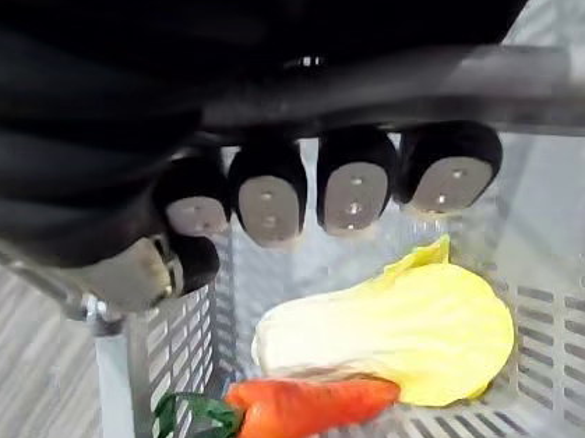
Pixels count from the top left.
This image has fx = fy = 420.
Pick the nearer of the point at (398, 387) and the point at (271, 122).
The point at (271, 122)
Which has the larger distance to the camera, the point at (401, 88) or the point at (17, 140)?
The point at (401, 88)
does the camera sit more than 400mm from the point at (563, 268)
Nope
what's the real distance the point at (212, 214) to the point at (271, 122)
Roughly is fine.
About 25mm
